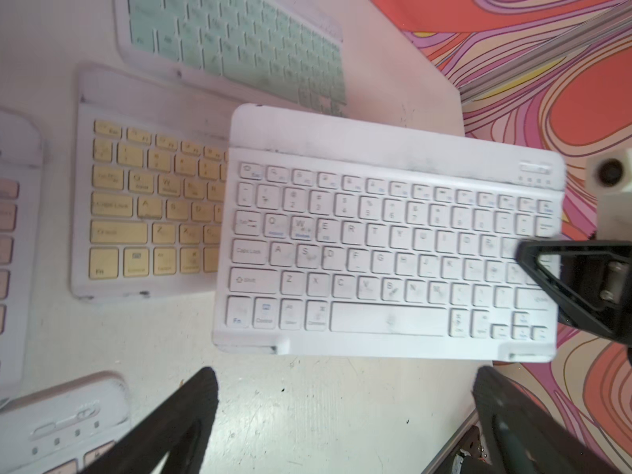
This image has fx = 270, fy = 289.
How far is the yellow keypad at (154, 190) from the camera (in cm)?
19.0
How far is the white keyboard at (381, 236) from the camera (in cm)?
18.6
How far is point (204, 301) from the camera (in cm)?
21.1
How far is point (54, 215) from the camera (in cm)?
15.9
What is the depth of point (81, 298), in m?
0.161
